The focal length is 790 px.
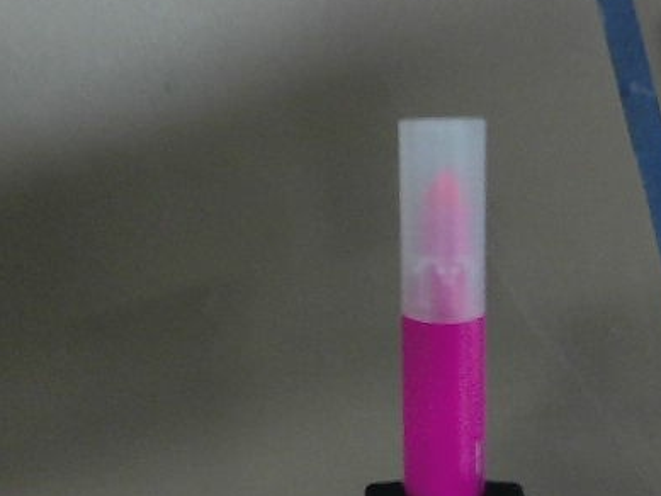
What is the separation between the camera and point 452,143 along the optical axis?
14.6cm

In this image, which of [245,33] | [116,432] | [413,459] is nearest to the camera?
[413,459]

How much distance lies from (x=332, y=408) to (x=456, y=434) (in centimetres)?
7.1

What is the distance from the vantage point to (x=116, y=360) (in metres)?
0.215

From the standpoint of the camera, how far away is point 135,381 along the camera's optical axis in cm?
21.5

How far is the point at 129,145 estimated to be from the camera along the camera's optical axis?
204 mm

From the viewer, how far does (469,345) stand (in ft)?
0.486

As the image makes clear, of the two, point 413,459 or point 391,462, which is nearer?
point 413,459

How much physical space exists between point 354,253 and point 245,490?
0.073m

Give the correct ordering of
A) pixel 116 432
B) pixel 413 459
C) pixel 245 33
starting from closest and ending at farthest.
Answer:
pixel 413 459, pixel 245 33, pixel 116 432

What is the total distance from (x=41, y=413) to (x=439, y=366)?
0.403ft

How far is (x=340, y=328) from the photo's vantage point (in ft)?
0.689

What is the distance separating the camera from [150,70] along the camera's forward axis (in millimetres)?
201

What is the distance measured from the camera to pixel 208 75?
0.200 meters

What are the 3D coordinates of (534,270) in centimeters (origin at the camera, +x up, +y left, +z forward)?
(-0.6, -5.4, 20.5)

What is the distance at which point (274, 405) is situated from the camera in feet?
0.704

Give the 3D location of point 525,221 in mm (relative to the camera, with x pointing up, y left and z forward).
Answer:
(7, -51, 202)

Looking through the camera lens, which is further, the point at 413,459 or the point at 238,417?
the point at 238,417

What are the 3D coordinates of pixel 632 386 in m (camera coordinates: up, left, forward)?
(-0.038, -0.082, 0.208)

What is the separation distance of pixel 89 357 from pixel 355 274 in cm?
7.5

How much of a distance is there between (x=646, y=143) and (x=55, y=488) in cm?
18.4

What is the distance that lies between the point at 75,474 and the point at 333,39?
136 mm

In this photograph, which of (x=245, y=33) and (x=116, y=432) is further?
(x=116, y=432)
